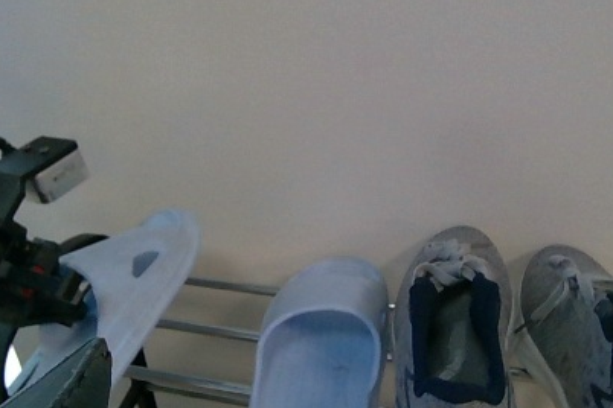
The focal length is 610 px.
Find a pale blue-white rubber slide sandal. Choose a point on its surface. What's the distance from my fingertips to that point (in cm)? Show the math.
Where the fingertips would meet: at (360, 359), depth ≈ 10.0 cm
Pale blue-white rubber slide sandal: at (320, 357), depth ≈ 46.6 cm
Forward = object depth − fingertip depth = 46.6 − 10.0 = 36.6 cm
Right of the fingertips ≈ -0.2 cm
Down from the fingertips ≈ 8.0 cm
Straight-line distance = √(forward² + right² + down²) = √(36.6² + (-0.2)² + 8.0²) = 37.5 cm
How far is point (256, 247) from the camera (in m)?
0.581
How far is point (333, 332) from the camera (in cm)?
48.4
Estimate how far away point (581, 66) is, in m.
0.438
